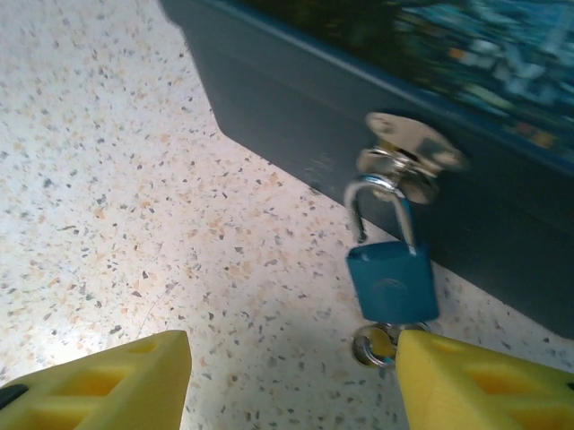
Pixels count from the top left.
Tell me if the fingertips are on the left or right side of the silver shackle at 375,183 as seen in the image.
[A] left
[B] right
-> [A]
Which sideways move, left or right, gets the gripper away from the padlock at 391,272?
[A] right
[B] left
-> [B]
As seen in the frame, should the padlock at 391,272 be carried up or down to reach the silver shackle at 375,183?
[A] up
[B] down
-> [A]
